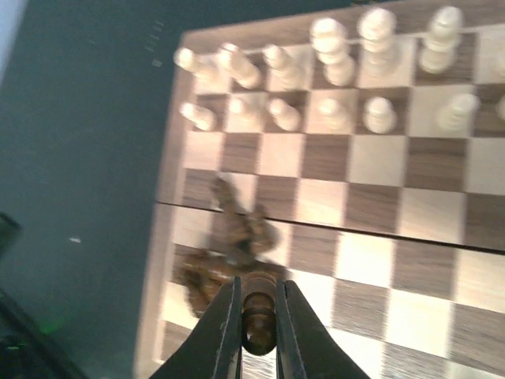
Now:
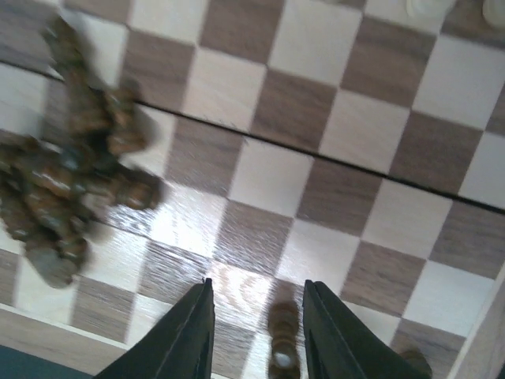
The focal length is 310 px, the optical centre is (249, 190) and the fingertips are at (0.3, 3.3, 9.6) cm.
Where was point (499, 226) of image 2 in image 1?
out of view
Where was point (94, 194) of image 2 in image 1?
[242, 283]
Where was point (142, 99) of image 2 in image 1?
[268, 216]
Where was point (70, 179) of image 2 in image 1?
[231, 272]
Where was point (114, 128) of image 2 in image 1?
[253, 236]
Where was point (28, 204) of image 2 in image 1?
[203, 292]
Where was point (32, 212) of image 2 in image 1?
[206, 297]
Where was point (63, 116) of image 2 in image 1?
[223, 234]
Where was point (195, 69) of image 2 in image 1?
[299, 192]
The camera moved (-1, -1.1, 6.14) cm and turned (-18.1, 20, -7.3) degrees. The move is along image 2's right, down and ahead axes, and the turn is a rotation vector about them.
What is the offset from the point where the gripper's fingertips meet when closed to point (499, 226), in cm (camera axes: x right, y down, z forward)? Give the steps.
Same point in image 1: out of view, so can't triangulate
Depth ≈ 12.9 cm
Right of the camera ≈ 10.6 cm
Down from the camera ≈ 1.5 cm
From the fingertips = (right, down, depth) - fingertips = (10.6, 1.5, 12.9) - (0.3, 3.3, 9.6) = (10.3, -1.8, 3.3) cm
If I closed now, would that point be between the fingertips? no
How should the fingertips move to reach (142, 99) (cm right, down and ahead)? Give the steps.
Same point in image 1: (268, 216)
Lens distortion: small
Without the rotation = (268, 216) rotated by (18.1, -20, 7.3) degrees = (159, 110)
Parallax in x = 159 - 142 = 17 px
Pixels from centre = 159 - 249 = -90 px
Depth = (focal length * move right - pixels from centre * move ahead) / parallax = (310 * (-1) - (-90) * 6.14) / 17 = (-310 - (-552.6)) / 17 = 242.6 / 17 = 14.3 cm
Right of the camera = (x - centre x) * depth / focal length = (142 - 249) * 14.3 / 310 = -4.9 cm
Down from the camera = (y - centre y) * depth / focal length = (99 - 190) * 14.3 / 310 = -4.2 cm
From the fingertips = (right, down, depth) - fingertips = (-4.9, -4.2, 14.3) - (0.3, 3.3, 9.6) = (-5.2, -7.5, 4.7) cm
If I closed now, would that point be between the fingertips? no
